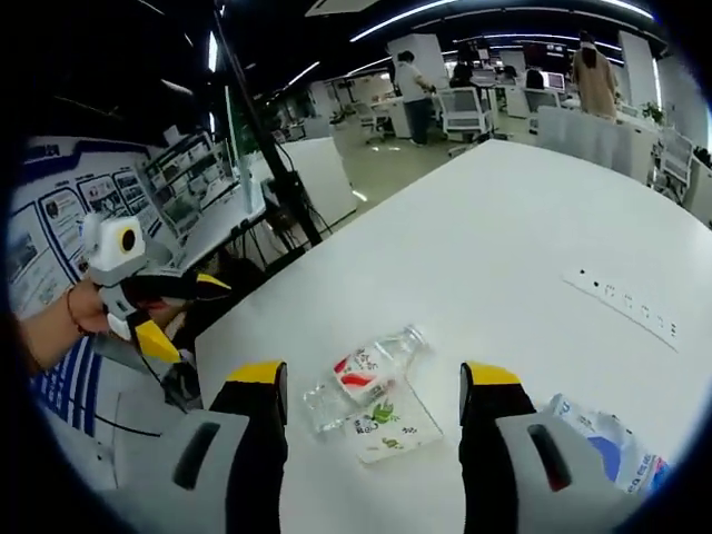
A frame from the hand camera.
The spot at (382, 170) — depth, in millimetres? 2890
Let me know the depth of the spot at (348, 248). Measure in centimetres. 48.1
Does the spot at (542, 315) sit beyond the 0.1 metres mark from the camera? Yes.
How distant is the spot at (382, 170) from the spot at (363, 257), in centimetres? 270.3
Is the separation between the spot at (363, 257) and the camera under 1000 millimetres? Yes.
